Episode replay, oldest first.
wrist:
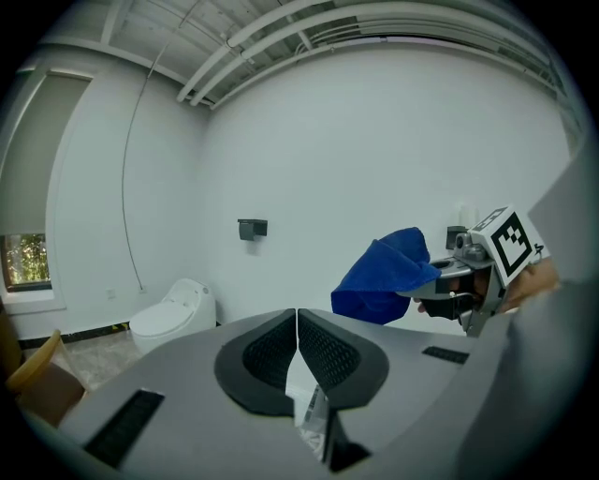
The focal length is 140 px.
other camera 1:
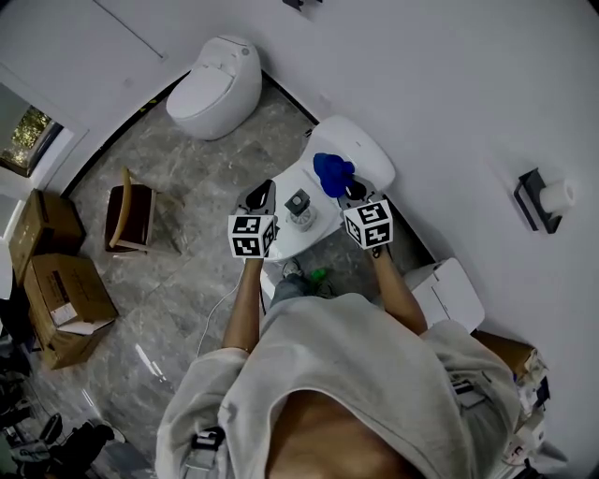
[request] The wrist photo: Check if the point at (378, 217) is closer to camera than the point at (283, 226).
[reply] yes
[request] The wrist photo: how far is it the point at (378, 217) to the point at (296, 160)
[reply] 22.1 inches
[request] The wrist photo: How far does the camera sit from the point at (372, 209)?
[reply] 23.5 inches
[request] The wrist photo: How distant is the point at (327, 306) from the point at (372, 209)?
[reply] 21.6 inches
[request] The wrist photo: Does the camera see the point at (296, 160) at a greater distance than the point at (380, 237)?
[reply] yes
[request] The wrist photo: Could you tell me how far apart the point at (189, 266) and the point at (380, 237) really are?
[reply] 73.1 inches
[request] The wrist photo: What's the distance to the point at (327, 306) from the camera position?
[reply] 28.0 inches
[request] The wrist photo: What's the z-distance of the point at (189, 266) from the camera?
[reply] 55.0 inches
